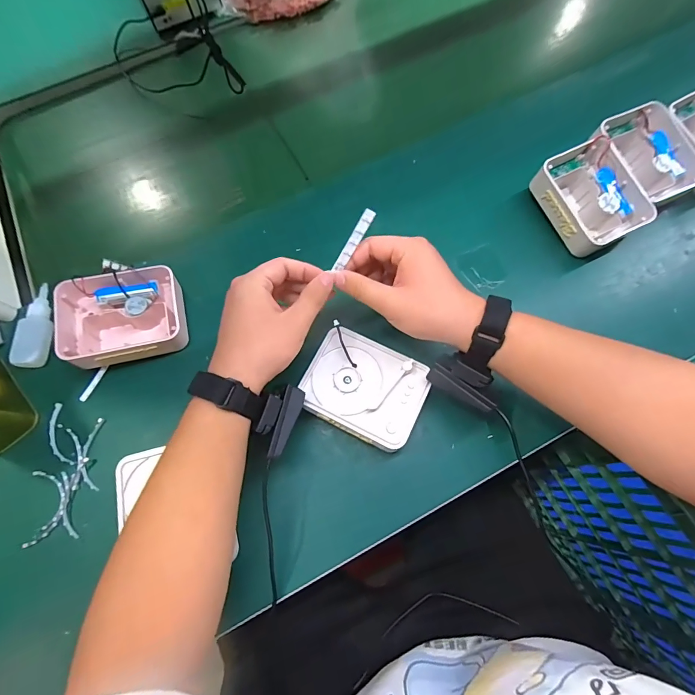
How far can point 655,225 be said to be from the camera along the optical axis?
49.7 cm

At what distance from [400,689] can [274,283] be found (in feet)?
1.303

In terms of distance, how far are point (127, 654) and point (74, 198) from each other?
2.600 ft

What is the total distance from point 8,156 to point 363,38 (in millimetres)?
694

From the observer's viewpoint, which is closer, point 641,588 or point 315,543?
point 315,543

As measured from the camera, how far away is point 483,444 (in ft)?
1.348

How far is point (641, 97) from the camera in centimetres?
94.8

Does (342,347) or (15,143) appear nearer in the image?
(342,347)

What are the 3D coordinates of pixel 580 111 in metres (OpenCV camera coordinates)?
(0.360, -0.365, 0.570)

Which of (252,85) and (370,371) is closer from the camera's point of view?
(370,371)

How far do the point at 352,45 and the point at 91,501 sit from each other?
0.916 metres

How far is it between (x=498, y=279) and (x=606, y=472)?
0.839 feet

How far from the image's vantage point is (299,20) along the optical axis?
2.209ft

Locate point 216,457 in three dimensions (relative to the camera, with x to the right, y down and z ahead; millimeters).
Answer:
(-106, 89, 298)

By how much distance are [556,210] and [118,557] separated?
1.917ft

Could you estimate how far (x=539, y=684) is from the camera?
0.282 meters

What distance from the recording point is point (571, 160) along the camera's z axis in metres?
0.488

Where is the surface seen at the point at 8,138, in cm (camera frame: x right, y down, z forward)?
(-56.8, -35.0, 61.8)

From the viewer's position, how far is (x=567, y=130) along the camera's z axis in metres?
0.584

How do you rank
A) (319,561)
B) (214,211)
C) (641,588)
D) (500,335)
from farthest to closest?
(214,211) → (641,588) → (319,561) → (500,335)

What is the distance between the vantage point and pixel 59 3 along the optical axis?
2.237 feet

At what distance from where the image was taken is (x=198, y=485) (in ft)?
0.953

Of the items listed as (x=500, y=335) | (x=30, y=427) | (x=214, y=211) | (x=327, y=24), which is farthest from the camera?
(x=214, y=211)
